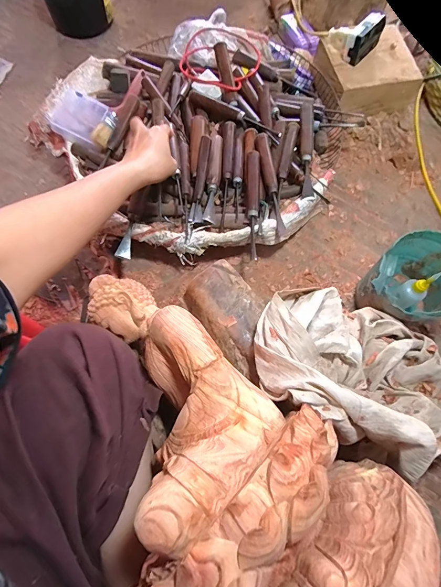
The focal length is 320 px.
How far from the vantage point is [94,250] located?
559mm

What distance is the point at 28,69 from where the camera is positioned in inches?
29.00

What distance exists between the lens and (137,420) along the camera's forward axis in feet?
1.052

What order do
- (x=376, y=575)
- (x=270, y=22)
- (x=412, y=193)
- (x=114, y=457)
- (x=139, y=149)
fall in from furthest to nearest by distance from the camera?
(x=270, y=22), (x=412, y=193), (x=139, y=149), (x=114, y=457), (x=376, y=575)

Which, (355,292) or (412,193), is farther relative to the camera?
(412,193)

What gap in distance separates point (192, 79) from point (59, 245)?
49.2 cm

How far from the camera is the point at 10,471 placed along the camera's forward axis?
281mm

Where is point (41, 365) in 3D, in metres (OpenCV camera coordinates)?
(-0.164, 0.066, 0.295)

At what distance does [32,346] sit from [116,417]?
10.6 centimetres

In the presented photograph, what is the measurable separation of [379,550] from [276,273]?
38.1 cm

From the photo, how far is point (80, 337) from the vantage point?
1.009 feet

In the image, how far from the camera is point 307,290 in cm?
43.8

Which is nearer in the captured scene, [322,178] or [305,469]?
[305,469]

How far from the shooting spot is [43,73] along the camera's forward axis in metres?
0.745

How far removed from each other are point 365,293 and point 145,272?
0.348 metres

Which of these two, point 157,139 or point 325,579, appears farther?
point 157,139

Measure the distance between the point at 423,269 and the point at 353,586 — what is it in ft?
1.354

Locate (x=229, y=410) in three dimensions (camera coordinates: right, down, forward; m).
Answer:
(0.008, 0.103, 0.283)

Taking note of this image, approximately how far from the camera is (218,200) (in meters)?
0.541

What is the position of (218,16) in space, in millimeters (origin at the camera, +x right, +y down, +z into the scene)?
(-4, -562, 652)

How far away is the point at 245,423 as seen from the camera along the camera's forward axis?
0.273 meters

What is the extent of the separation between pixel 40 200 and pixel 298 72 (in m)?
0.598

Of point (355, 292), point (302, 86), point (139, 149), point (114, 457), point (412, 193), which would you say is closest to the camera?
point (114, 457)
